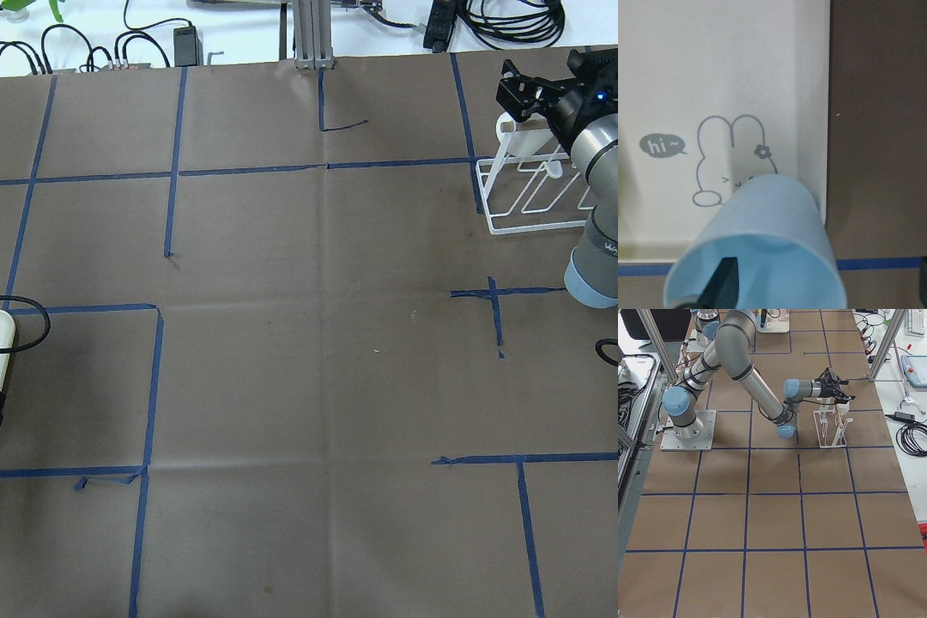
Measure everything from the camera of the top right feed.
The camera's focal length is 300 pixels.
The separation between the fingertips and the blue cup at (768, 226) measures 0.06m.
